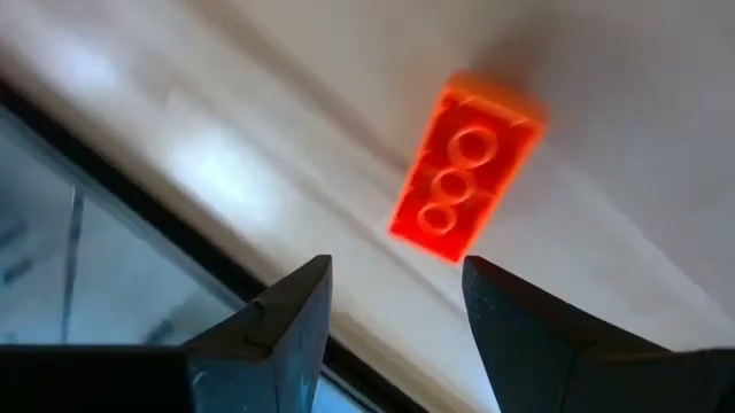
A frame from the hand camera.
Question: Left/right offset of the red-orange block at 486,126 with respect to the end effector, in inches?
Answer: 0.9 inches to the right

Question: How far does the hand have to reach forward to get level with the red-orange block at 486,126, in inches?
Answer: About 0.6 inches

